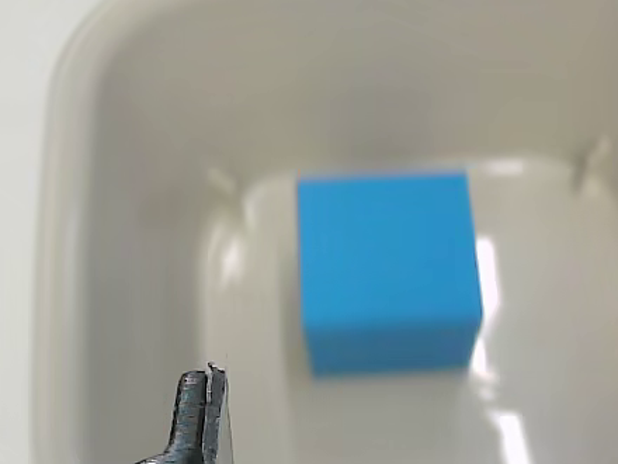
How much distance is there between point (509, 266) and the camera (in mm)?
299

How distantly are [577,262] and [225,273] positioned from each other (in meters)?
0.112

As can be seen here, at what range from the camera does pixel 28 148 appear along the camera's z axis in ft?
1.106

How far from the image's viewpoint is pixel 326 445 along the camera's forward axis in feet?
0.906

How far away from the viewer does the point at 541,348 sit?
0.938 feet

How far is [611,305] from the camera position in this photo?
0.291 metres

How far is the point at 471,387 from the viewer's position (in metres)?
0.282

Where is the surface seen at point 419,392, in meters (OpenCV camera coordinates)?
(0.032, 0.047, 0.282)

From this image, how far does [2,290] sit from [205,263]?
0.235 feet

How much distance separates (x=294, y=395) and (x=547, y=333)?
7.9cm

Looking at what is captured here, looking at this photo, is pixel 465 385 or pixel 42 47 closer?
pixel 465 385

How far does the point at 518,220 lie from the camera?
12.07 inches

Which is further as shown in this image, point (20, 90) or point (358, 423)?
point (20, 90)

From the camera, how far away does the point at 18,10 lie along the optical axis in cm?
37.1

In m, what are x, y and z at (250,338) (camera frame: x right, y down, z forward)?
(-0.018, 0.032, 0.293)

